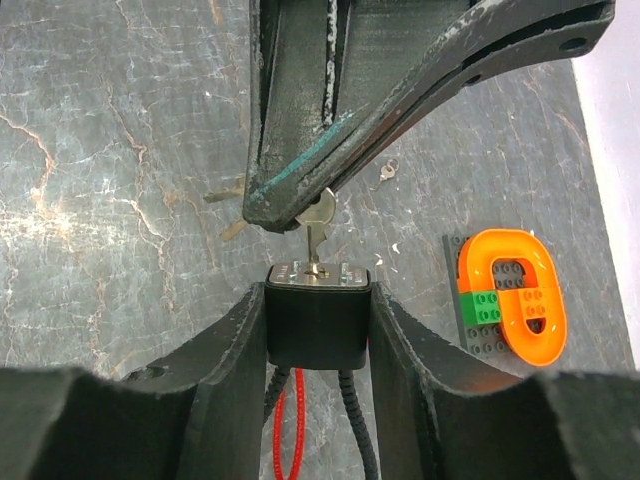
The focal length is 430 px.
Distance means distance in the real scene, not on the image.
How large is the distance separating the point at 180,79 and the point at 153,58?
28 mm

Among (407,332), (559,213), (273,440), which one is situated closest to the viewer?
(407,332)

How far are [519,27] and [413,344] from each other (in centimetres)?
9.1

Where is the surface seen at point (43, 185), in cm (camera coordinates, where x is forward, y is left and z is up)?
(31.5, 20.1, 4.0)

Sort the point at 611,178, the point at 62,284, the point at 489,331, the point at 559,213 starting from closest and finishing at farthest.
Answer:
the point at 62,284
the point at 489,331
the point at 559,213
the point at 611,178

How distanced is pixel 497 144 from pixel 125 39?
0.424 metres

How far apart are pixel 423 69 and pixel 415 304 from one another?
0.333 meters

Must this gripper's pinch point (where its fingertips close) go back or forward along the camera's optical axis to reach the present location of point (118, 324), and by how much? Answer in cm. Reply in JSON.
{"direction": "forward", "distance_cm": 16.2}

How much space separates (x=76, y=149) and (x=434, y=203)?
33.9 centimetres

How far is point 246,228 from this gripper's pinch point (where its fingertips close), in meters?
0.229

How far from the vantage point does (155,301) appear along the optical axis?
1.069 feet

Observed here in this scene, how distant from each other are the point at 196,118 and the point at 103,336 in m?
0.194

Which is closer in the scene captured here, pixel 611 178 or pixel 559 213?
pixel 559 213

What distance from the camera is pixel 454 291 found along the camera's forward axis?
440mm

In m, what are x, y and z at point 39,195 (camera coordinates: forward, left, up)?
(0.313, 0.203, 0.032)

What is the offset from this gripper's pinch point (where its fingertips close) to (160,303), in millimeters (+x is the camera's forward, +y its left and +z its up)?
(177, 120, -31)

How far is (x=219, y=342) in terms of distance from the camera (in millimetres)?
91

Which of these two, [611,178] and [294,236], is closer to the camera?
[294,236]

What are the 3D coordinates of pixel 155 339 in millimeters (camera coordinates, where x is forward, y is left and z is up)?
(319, 121, -73)

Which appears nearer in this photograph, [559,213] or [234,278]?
[234,278]

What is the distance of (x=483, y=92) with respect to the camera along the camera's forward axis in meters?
0.549

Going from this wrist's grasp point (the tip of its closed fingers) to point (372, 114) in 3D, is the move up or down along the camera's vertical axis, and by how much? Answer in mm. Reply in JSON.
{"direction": "up", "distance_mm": 52}

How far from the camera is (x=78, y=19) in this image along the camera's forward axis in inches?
14.09

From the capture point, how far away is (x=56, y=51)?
1.129ft

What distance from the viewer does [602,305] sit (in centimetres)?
53.7

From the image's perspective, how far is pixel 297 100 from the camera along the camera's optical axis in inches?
4.99

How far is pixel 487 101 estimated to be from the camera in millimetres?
547
